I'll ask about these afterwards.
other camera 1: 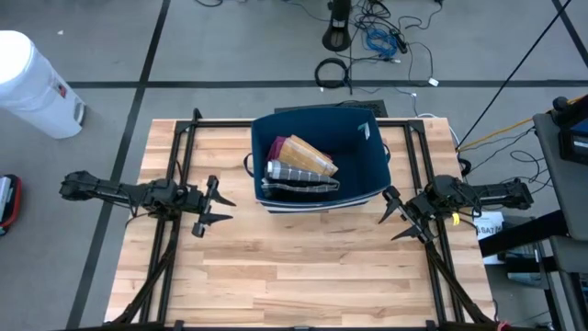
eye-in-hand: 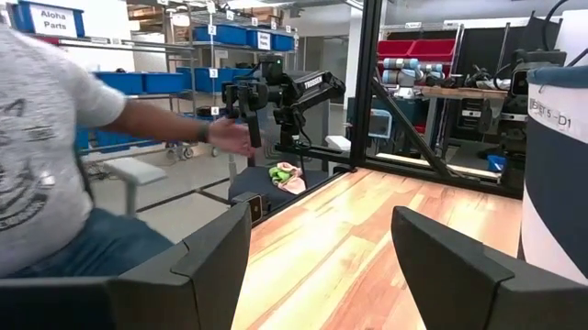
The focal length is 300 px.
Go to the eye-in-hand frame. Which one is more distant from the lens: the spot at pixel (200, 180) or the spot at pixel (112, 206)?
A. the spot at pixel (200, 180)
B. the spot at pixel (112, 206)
A.
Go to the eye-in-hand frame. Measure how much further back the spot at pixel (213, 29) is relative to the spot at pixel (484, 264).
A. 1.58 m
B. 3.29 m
B.
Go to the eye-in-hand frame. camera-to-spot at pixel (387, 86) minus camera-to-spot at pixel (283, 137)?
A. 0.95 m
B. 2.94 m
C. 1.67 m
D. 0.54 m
C.
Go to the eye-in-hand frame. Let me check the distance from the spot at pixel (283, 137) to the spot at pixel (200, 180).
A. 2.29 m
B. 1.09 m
A.
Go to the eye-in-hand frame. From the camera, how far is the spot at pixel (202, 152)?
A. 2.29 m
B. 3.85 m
B.
